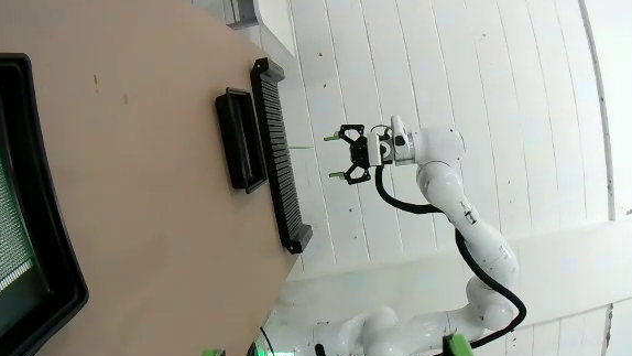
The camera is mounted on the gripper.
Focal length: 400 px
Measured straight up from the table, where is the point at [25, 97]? approx. 3.1 cm
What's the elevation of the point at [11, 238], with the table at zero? approx. 0.0 cm
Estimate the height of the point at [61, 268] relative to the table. approx. 2.2 cm
